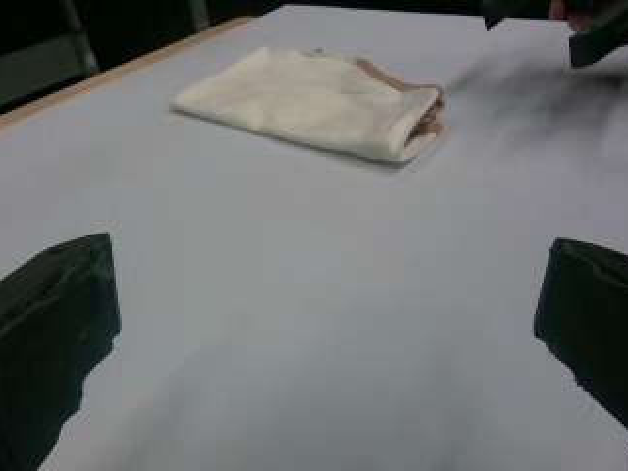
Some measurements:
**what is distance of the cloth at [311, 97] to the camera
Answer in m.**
Approx. 0.367 m

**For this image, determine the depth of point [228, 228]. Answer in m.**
Approx. 0.250 m

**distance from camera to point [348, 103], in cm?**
Approx. 35.0 cm

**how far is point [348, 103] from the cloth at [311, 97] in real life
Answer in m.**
Approx. 0.037 m

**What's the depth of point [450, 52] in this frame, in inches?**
Approx. 17.9 in

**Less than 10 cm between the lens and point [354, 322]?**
No

